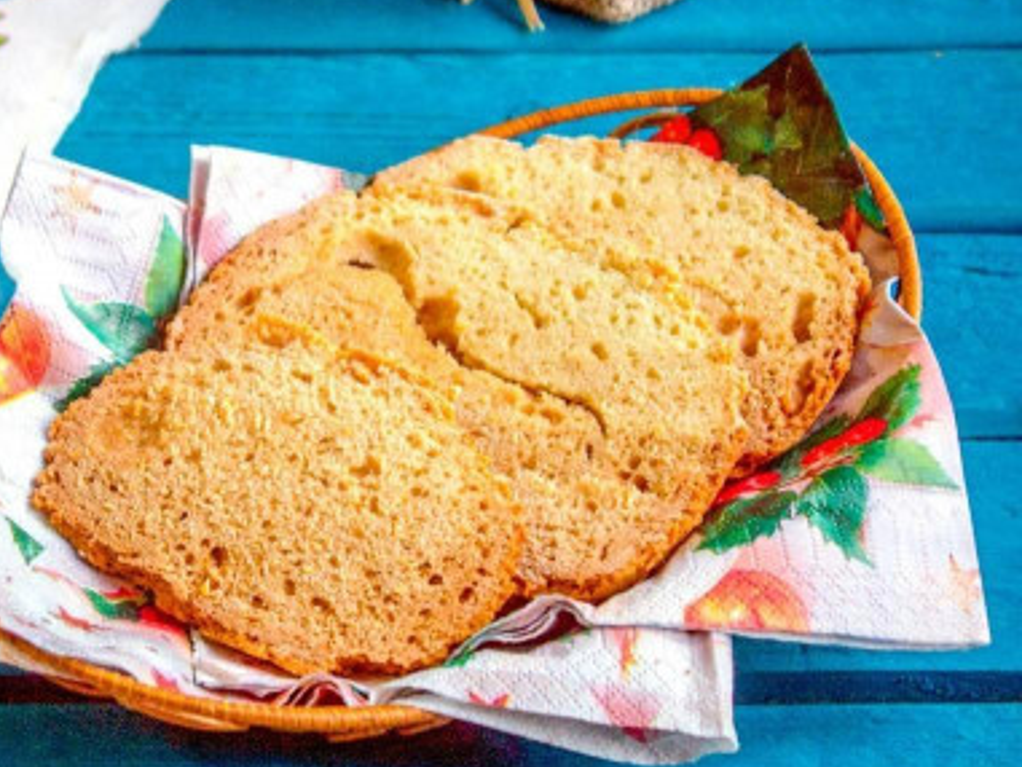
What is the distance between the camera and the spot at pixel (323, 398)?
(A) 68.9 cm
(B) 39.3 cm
(A) 68.9 cm
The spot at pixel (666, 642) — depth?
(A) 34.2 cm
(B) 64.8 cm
(B) 64.8 cm
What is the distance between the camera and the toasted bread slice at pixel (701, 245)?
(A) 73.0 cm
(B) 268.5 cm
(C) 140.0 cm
(A) 73.0 cm
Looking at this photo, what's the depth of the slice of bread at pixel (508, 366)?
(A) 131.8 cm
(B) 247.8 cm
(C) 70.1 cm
(C) 70.1 cm
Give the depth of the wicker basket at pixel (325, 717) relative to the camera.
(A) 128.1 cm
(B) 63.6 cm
(B) 63.6 cm
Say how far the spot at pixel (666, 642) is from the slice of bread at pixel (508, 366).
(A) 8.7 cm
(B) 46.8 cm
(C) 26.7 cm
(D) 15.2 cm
(A) 8.7 cm
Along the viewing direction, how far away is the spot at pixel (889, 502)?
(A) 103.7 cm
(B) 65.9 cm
(B) 65.9 cm
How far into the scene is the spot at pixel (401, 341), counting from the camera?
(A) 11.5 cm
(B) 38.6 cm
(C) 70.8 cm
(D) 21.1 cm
(C) 70.8 cm
